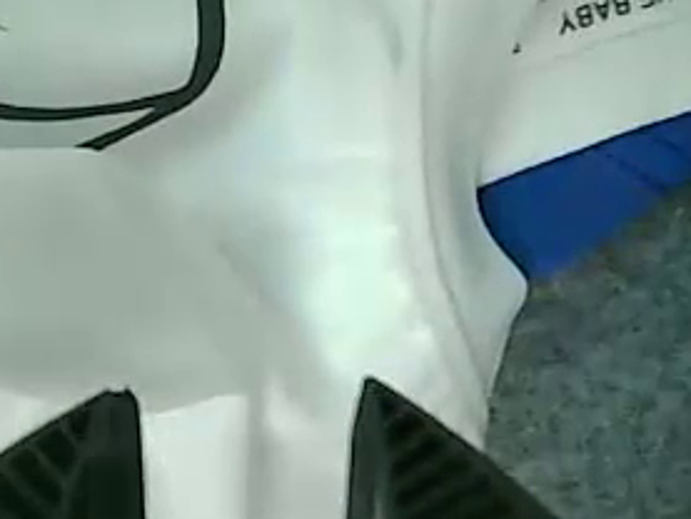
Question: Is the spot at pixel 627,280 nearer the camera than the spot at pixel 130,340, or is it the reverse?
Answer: Pretty sure it's the spot at pixel 130,340.

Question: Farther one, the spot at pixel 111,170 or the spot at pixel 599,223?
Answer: The spot at pixel 599,223 is farther.

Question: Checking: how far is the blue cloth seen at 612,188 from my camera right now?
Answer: 8.0 inches.

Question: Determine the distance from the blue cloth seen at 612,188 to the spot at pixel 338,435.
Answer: They're about 2.6 inches apart.

